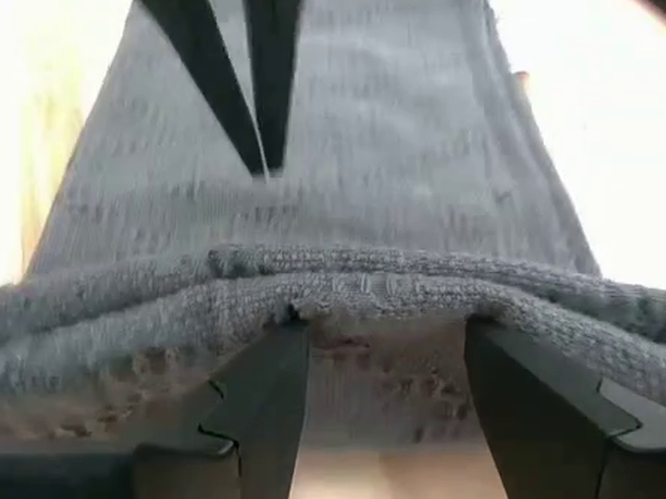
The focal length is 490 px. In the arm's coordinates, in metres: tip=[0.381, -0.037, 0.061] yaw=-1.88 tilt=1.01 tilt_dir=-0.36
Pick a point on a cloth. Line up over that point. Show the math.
Cloth: at (363, 310)
Going straight down, the gripper lands at: (396, 339)
Error right in the image ≈ -0.008 m
Error up in the image ≈ 0.005 m
Image right, in the arm's axes = (cos(yaw), sin(yaw)) = (cos(-1.88), sin(-1.88)) = (-0.304, -0.953)
Image up, in the arm's axes = (-sin(yaw), cos(yaw)) = (0.953, -0.304)
Move = error right * image right + error up * image up = -0.008 * (-0.304, -0.953) + 0.005 * (0.953, -0.304) = (0.007, 0.006) m
Goal = tip + move = (0.381, -0.037) + (0.007, 0.006) = (0.388, -0.031) m
Distance to move = sqrt(0.007^2 + 0.006^2) = 0.009 m
Lined up before moving (within 0.02 m)? 0.009 < 0.02, so yes
